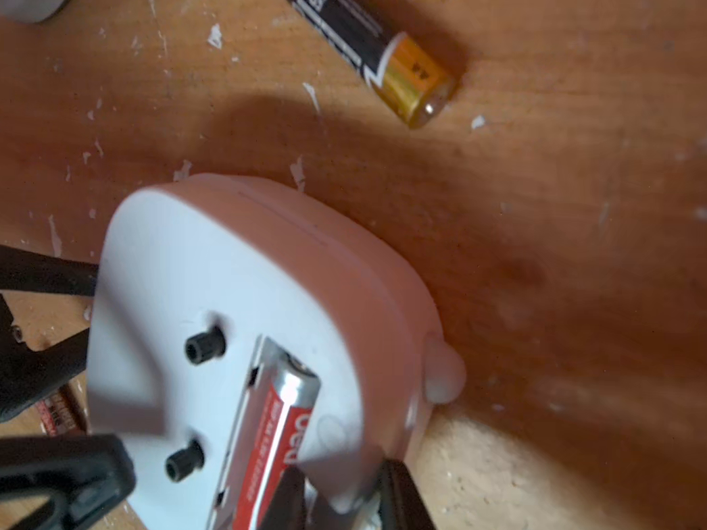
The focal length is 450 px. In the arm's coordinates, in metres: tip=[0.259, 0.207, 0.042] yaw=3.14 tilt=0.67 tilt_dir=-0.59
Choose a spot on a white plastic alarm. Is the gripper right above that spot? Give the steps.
White plastic alarm: pixel (246, 285)
Spot straight below the gripper: (350, 489)
Offset right in the picture ≈ -0.023 m
Offset up in the picture ≈ 0.039 m
Picture right, in the arm's axes = (cos(yaw), sin(yaw)) = (cos(3.14), sin(3.14)) = (-1.000, 0.002)
Picture up, in the arm's axes = (-sin(yaw), cos(yaw)) = (-0.002, -1.000)
Move = offset right × picture right + offset up × picture up = -0.023 × (-1.000, 0.002) + 0.039 × (-0.002, -1.000) = (0.023, -0.039) m
Target = tip + move = (0.259, 0.207) + (0.023, -0.039) = (0.282, 0.168) m
Distance to move = √(0.023² + (-0.039)²) = 0.045 m
Lined up (within 0.02 m)? 0.045 ≥ 0.02, so no
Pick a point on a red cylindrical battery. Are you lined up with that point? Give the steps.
Red cylindrical battery: pixel (277, 445)
Spot straight below the gripper: (350, 489)
Offset right in the picture ≈ -0.014 m
Offset up in the picture ≈ 0.008 m
Picture right, in the arm's axes = (cos(yaw), sin(yaw)) = (cos(3.14), sin(3.14)) = (-1.000, 0.002)
Picture up, in the arm's axes = (-sin(yaw), cos(yaw)) = (-0.002, -1.000)
Move = offset right × picture right + offset up × picture up = -0.014 × (-1.000, 0.002) + 0.008 × (-0.002, -1.000) = (0.014, -0.008) m
Target = tip + move = (0.259, 0.207) + (0.014, -0.008) = (0.273, 0.199) m
Distance to move = √(0.014² + (-0.008)²) = 0.016 m
Lined up (within 0.02 m)? 0.016 < 0.02, so yes
